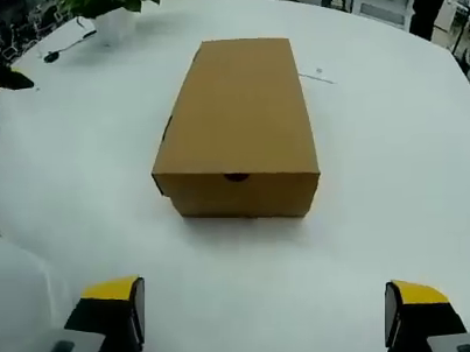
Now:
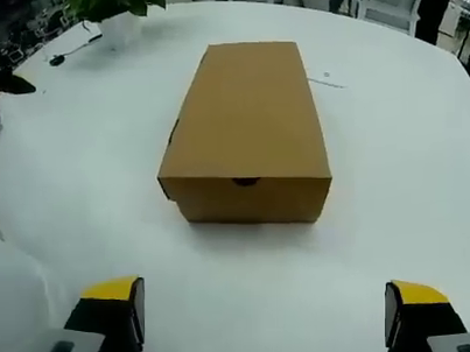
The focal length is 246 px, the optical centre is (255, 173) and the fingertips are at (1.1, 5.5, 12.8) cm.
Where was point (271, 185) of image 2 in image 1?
[261, 180]
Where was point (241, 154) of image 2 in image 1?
[233, 150]
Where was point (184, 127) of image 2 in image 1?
[177, 124]
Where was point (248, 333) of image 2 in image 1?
[243, 328]
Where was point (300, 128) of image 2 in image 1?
[290, 125]
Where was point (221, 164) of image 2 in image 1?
[213, 161]
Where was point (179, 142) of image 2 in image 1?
[172, 139]
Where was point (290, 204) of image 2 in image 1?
[281, 199]
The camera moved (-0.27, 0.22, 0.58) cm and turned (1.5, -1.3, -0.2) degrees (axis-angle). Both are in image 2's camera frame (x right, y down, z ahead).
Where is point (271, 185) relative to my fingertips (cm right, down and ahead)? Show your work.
Match in image 1: (261, 180)
Lens distortion: small
With the camera's turn undone = (261, 180) rotated by (-1.5, 1.3, 0.2) degrees = (267, 186)
Parallax in x = 267 - 271 = -4 px, too small to triangulate
Depth by eye: about 21.4 cm
Right of the camera = (x - centre x) * depth / focal length = (271 - 255) * 21.4 / 246 = 1.4 cm
Down from the camera = (y - centre y) * depth / focal length = (185 - 173) * 21.4 / 246 = 1.0 cm
From the fingertips = (right, down, depth) - fingertips = (1.4, 1.0, 21.4) - (1.1, 5.5, 12.8) = (0.3, -4.5, 8.6) cm
Would closing now pinch that exact spot? no
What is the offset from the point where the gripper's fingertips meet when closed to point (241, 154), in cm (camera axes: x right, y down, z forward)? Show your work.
Match in image 1: (233, 150)
Lens distortion: small
With the camera's turn undone = (233, 150) rotated by (-1.5, 1.3, 0.2) degrees = (239, 156)
Parallax in x = 239 - 241 = -2 px, too small to triangulate
Depth by eye: about 22.2 cm
Right of the camera = (x - centre x) * depth / focal length = (241 - 255) * 22.2 / 246 = -1.3 cm
Down from the camera = (y - centre y) * depth / focal length = (154 - 173) * 22.2 / 246 = -1.7 cm
From the fingertips = (right, down, depth) - fingertips = (-1.3, -1.7, 22.2) - (1.1, 5.5, 12.8) = (-2.4, -7.2, 9.4) cm
Would closing now pinch that exact spot? no
